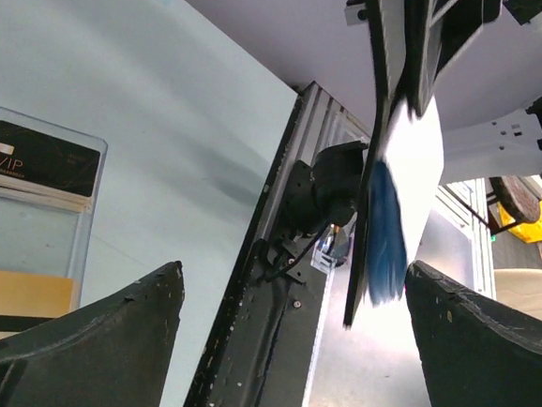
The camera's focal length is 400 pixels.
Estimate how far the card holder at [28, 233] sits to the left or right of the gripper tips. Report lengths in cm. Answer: Approximately 24.9 centimetres to the left.
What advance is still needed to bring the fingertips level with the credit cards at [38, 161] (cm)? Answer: 18.9 centimetres from the fingertips.
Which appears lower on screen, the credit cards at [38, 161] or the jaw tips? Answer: The jaw tips are lower in the picture.
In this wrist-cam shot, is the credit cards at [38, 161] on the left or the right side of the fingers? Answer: Easy: left.
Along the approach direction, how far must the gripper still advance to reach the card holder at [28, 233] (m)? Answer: 0.150 metres forward.
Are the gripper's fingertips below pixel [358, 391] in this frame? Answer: No.
